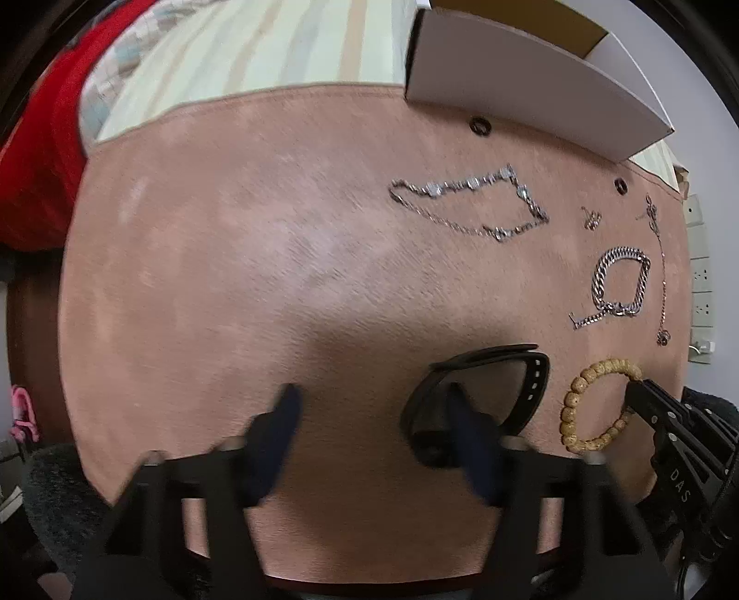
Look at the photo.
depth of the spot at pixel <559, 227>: 13 centimeters
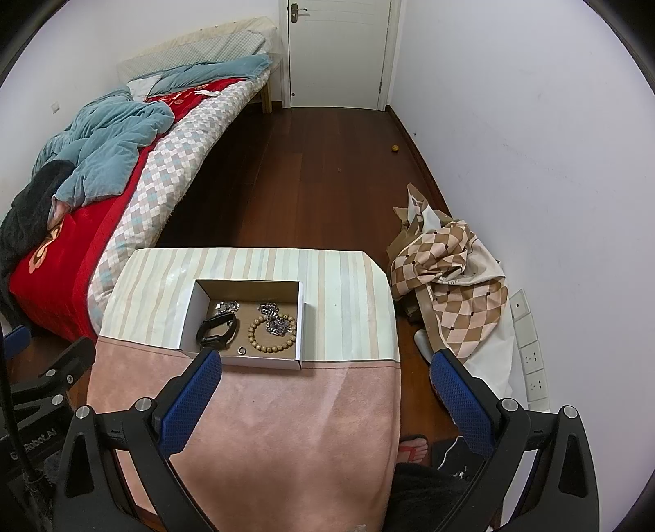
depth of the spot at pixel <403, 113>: 158 centimeters
